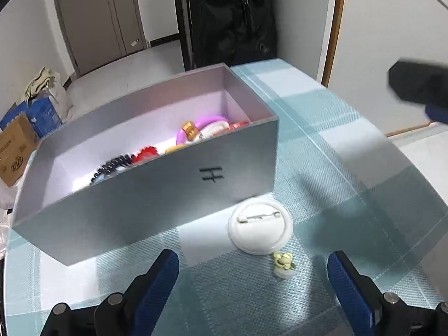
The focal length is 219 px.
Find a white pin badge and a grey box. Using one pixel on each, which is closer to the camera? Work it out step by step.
White pin badge: pixel (260, 227), depth ≈ 13.9 cm
Grey box: pixel (168, 197), depth ≈ 11.7 cm
Depths: 11.7 < 13.9
Closer: grey box
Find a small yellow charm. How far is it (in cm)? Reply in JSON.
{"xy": [283, 262], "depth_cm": 11.9}
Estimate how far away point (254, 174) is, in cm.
13.5
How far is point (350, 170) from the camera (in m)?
0.168
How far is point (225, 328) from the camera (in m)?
0.106
